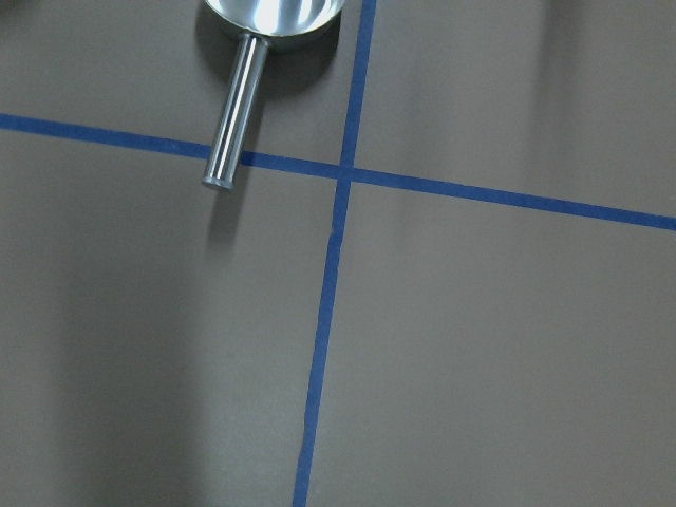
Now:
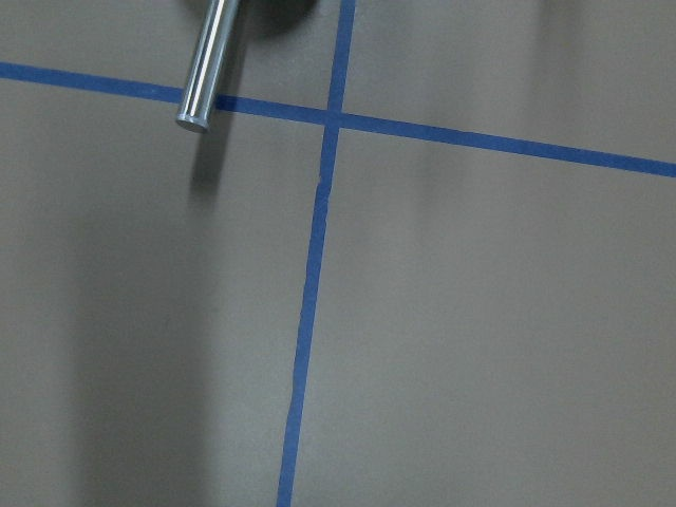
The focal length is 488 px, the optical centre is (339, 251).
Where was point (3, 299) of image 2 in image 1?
[21, 348]
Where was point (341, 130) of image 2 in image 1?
[353, 184]
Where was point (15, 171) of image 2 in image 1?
[36, 223]
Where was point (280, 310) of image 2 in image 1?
[293, 356]
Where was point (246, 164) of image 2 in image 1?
[262, 216]
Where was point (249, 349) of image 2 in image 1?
[263, 394]
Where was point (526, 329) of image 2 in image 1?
[526, 372]
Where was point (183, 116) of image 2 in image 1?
[209, 179]
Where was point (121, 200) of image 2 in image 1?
[141, 250]
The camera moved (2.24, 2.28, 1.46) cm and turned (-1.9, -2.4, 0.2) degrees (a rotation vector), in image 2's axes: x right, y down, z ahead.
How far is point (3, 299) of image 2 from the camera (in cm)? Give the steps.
Match in image 1: (21, 348)
Lens distortion: small
Corrected for the turn = (21, 348) rotated by (1.9, 2.4, -0.2) degrees = (51, 330)
Shift in x = 51 − 3 = 48 px
Pixels from centre = 51 − 339 = -288 px
Depth = (focal length × move right − pixels from centre × move ahead) ÷ shift = (488 × 2.24 − (-288) × 1.46) ÷ 48 = (1093.12 − (-420.48)) ÷ 48 = 1513.6 ÷ 48 = 31.5 cm
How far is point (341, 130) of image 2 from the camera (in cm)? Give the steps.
Match in image 1: (353, 184)
Lens distortion: small
Corrected for the turn = (353, 184) rotated by (1.9, 2.4, -0.2) degrees = (373, 167)
Shift in y = 167 − 130 = 37 px
Pixels from centre = 167 − 251 = -84 px
Depth = (focal length × move down − pixels from centre × move ahead) ÷ shift = (488 × 2.28 − (-84) × 1.46) ÷ 37 = (1112.64 − (-122.64)) ÷ 37 = 1235.28 ÷ 37 = 33.4 cm
